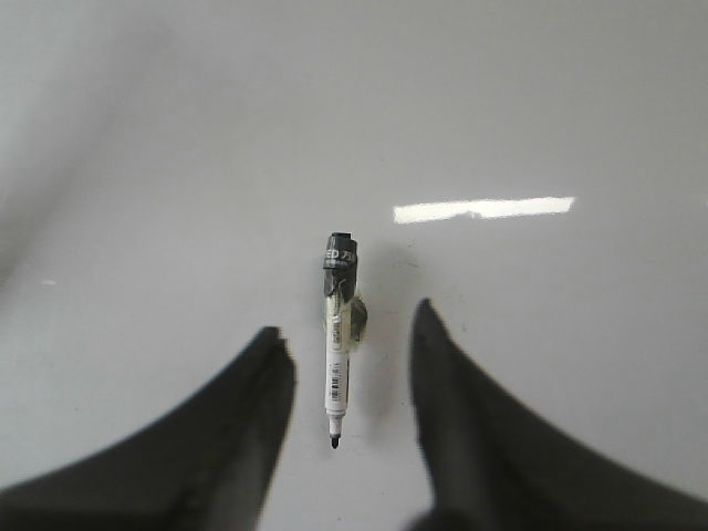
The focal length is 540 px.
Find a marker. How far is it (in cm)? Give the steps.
Position in the image: (336, 337)
Opposite edges: (340, 232), (340, 436)
Apparent size = 436 - 232 = 204 px
Physical size ≈ 13.1 cm
Depth = focal length · physical size / apparent size = 540 · 13.1 / 204 = 34.7 cm
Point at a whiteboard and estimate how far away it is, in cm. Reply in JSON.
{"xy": [531, 100], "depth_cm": 36.8}
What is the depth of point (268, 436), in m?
0.100
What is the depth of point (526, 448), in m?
0.077
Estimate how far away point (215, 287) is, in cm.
37.0
